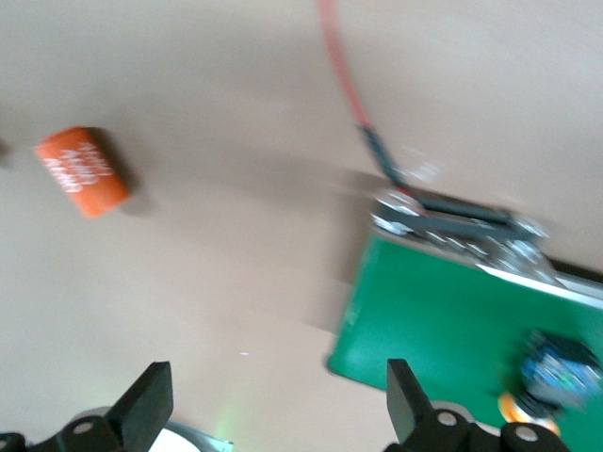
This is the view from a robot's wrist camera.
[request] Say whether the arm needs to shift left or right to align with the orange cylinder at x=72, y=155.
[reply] My answer: left.
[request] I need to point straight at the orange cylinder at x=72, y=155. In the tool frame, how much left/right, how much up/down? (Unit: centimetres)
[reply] The gripper should go 20.2 cm left and 11.5 cm up.
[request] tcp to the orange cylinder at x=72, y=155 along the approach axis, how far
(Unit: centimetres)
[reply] Roughly 17.7 cm ahead of the tips.
